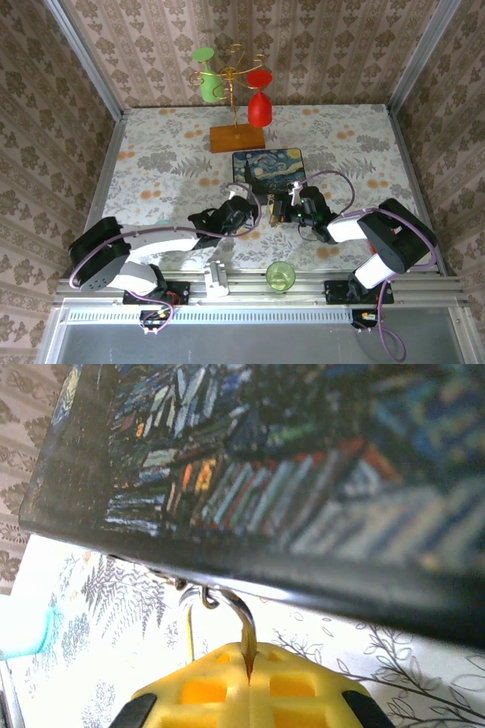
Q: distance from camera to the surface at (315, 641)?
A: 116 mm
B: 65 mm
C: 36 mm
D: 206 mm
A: A
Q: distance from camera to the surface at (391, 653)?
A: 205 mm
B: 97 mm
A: B
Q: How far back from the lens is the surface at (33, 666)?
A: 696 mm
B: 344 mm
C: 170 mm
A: B
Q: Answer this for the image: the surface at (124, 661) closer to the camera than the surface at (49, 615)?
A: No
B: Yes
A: B
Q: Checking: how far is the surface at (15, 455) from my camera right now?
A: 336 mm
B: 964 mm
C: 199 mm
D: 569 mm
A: D
